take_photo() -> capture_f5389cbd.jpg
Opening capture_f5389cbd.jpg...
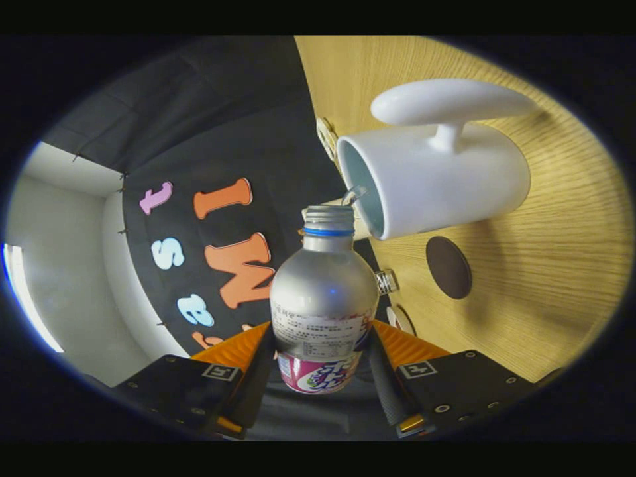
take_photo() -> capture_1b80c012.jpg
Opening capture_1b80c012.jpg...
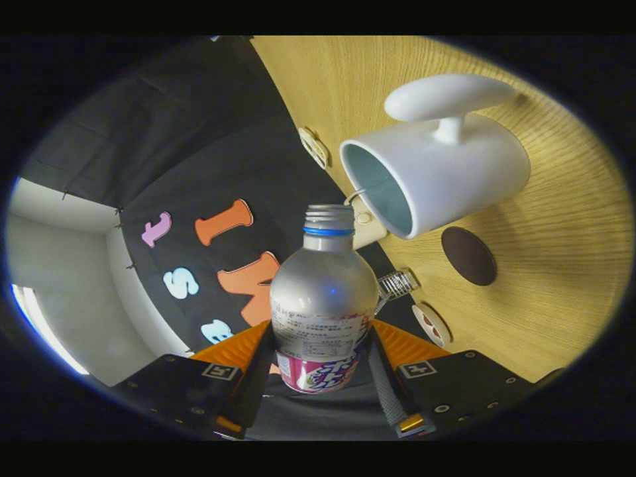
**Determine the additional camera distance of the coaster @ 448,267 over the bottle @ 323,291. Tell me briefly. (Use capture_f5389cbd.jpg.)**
11.9 centimetres behind.

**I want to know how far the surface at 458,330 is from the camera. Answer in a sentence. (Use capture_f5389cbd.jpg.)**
That's 21.8 centimetres.

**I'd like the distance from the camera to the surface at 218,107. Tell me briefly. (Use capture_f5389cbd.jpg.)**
70.9 centimetres, roughly.

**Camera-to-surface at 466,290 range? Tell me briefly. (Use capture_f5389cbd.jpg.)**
Approximately 18.6 centimetres.

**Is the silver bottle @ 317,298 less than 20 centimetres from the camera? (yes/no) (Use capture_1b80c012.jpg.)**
Yes.

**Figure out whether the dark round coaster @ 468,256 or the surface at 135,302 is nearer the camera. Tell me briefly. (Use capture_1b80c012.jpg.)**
The dark round coaster @ 468,256, I think.

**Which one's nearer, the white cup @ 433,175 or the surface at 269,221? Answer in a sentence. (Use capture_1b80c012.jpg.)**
The nearer one is the white cup @ 433,175.

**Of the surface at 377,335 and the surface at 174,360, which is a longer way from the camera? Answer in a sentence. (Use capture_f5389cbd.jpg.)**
The surface at 377,335 is the farther one.

